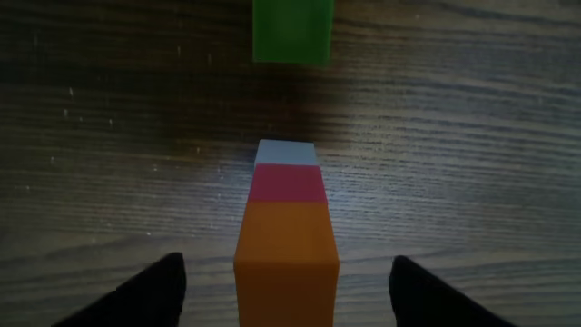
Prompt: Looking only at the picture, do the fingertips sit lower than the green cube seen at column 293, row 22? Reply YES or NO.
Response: YES

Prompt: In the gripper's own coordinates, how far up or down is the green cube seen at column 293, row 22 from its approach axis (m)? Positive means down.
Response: -0.074

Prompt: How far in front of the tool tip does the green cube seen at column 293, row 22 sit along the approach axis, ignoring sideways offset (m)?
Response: 0.034

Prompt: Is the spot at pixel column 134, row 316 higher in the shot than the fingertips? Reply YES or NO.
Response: NO

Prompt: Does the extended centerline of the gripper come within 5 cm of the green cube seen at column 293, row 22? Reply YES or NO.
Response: NO

